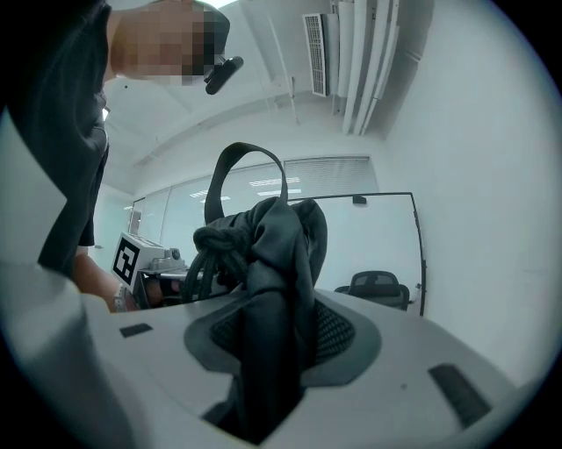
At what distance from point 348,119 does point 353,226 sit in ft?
4.382

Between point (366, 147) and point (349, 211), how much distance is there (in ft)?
3.614

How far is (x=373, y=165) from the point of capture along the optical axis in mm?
1335

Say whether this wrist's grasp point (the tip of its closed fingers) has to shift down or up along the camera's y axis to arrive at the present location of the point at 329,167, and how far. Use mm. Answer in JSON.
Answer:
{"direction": "up", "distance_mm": 734}

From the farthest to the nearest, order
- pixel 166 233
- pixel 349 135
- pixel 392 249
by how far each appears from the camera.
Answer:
pixel 166 233 > pixel 349 135 > pixel 392 249

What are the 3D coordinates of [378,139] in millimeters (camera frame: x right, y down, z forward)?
(1294, -1130, 1372)

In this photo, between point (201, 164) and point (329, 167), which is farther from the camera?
point (201, 164)

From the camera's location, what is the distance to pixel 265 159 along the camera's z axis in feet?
5.476

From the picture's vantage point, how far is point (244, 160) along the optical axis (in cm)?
174.0

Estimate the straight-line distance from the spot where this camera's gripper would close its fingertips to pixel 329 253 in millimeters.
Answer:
969

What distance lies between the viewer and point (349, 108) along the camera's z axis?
110.5 cm

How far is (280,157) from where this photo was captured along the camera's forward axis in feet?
5.327

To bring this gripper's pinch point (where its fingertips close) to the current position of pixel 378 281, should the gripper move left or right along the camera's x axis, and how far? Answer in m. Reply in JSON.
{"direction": "right", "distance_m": 0.638}

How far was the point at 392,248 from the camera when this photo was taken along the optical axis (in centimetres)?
84.8

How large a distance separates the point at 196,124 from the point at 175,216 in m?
1.809

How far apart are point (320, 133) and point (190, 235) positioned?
2.333 meters

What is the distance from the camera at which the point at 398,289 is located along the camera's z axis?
2.053 ft

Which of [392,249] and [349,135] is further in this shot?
[349,135]

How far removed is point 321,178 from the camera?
1494 millimetres

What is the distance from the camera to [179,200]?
6.320 ft

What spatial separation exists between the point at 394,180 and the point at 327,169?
2.716 ft

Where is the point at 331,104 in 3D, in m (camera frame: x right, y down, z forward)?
(0.793, -1.935, 1.648)

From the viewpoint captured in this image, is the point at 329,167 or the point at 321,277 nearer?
the point at 321,277

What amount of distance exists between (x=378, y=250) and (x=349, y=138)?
1.464 metres

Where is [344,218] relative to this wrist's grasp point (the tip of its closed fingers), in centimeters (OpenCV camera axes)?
(50.3, -9.2, 89.6)

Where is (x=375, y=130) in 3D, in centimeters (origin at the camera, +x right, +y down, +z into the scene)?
(130.6, -131.9, 140.7)

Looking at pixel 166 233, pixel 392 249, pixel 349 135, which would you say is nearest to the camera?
pixel 392 249
